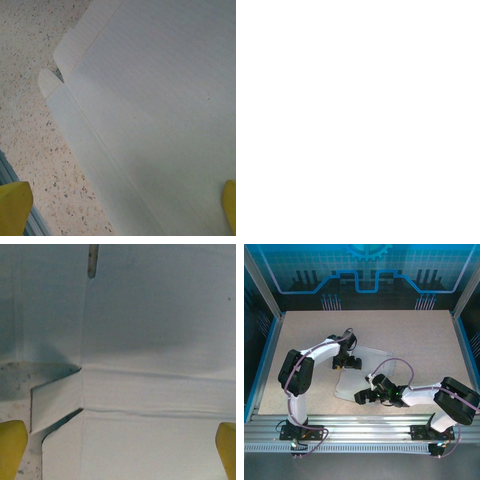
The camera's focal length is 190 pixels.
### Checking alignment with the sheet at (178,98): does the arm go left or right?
right

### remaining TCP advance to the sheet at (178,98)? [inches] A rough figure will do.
2 in

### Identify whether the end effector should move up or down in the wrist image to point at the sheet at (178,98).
up

